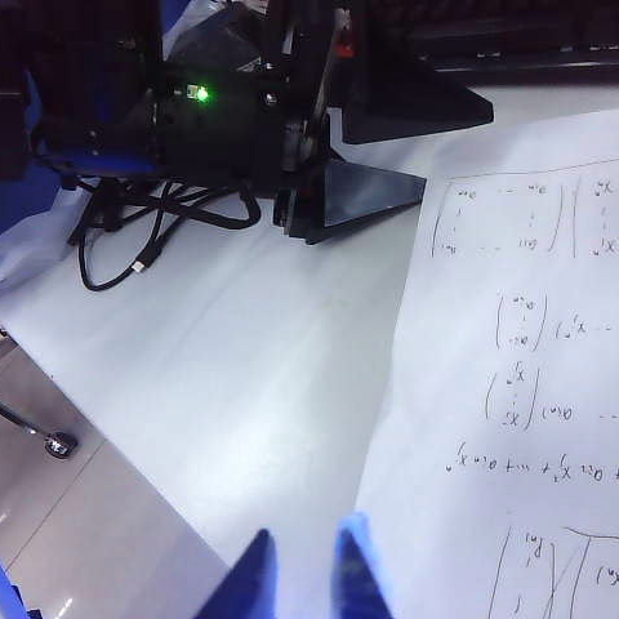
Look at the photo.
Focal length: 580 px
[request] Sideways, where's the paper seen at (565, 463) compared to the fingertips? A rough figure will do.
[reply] 0.10 m to the right, roughly.
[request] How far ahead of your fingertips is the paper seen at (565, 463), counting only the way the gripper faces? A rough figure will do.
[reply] 0.12 m forward.
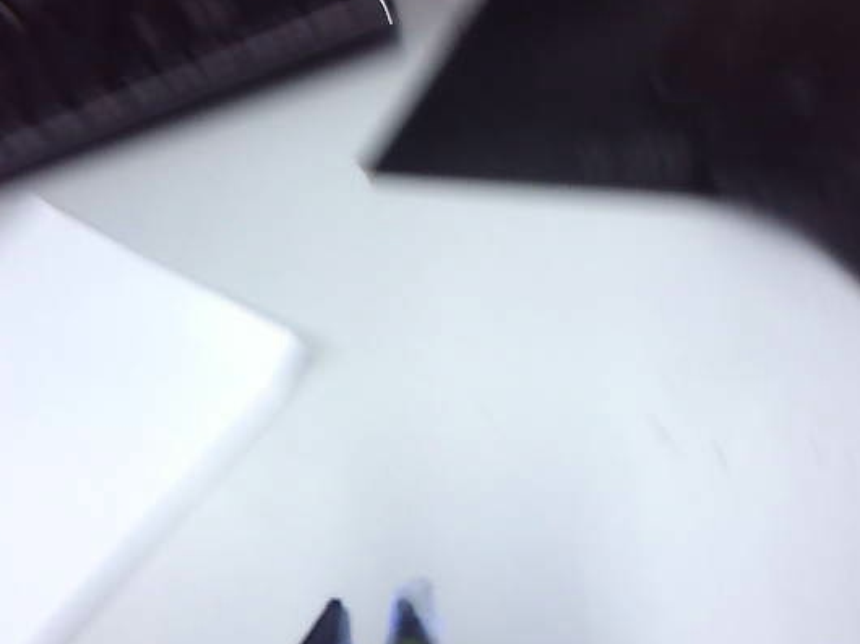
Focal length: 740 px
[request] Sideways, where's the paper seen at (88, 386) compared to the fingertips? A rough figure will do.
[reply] 0.13 m to the left, roughly.
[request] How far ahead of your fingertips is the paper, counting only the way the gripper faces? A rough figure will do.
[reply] 0.16 m forward.
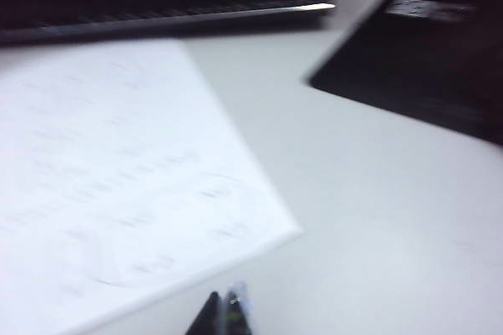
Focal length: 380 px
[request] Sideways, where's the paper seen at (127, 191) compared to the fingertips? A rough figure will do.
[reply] 0.08 m to the left, roughly.
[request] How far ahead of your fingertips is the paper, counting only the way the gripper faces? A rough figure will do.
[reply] 0.14 m forward.
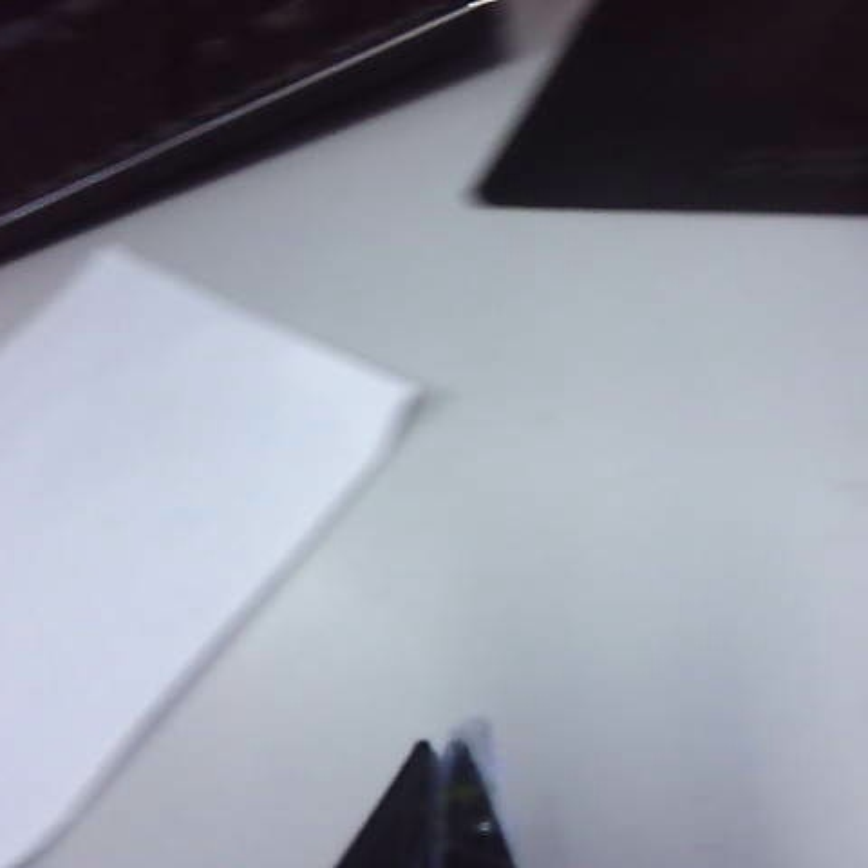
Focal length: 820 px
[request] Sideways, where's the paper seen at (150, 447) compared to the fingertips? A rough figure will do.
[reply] 0.12 m to the left, roughly.
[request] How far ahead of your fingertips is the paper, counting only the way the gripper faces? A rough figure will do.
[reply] 0.17 m forward.
